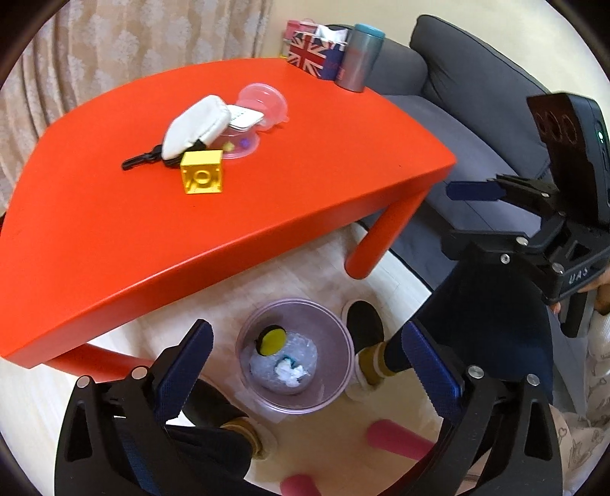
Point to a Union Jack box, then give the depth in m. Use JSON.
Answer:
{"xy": [311, 57], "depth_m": 0.380}

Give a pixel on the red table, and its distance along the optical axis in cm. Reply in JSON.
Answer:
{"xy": [114, 244], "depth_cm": 13.7}

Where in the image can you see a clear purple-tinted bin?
[336,375]

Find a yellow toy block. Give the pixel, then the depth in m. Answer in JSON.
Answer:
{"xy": [201, 177], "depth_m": 0.167}

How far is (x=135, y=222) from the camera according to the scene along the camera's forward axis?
0.15 metres

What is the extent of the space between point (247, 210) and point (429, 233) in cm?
63.4

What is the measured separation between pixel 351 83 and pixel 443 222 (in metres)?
0.45

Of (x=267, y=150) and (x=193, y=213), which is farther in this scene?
(x=267, y=150)

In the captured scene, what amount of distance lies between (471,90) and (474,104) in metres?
0.06

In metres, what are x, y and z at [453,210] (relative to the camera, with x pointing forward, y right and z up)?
(0.513, 0.375, 0.124)

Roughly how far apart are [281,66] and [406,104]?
402mm

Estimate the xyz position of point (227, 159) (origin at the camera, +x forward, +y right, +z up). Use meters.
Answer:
(0.206, -0.079, 0.097)

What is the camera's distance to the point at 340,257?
0.76 metres

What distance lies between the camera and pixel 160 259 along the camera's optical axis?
0.467 ft

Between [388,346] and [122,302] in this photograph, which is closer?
[122,302]

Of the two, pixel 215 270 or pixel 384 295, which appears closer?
pixel 215 270

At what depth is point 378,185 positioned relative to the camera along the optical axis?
23.4cm

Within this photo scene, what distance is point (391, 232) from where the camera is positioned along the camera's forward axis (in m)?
0.54

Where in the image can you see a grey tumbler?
(360, 57)

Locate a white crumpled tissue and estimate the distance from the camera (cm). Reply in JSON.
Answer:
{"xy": [290, 371], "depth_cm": 50.6}

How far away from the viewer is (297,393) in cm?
49.0

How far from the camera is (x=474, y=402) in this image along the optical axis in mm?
48

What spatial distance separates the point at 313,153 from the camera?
0.24 metres
